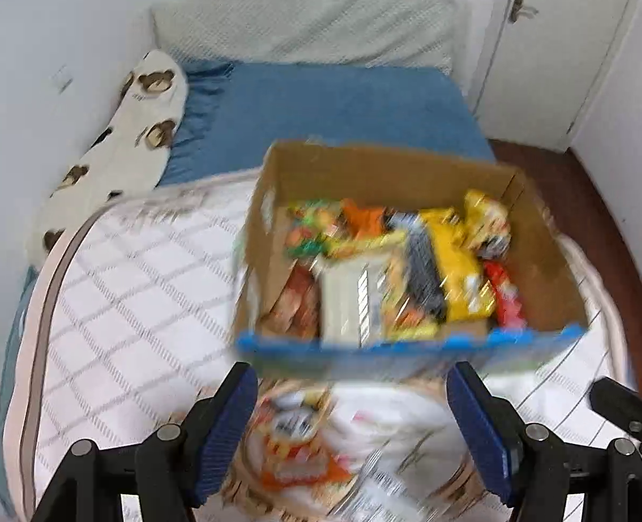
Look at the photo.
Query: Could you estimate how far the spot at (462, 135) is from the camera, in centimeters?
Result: 102.9
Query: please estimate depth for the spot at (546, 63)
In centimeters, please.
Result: 119.3
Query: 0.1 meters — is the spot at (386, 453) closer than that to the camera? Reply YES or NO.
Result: NO
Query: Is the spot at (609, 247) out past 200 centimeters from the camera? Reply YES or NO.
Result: NO
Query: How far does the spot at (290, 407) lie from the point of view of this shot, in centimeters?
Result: 25.9
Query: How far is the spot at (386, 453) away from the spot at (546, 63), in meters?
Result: 1.914
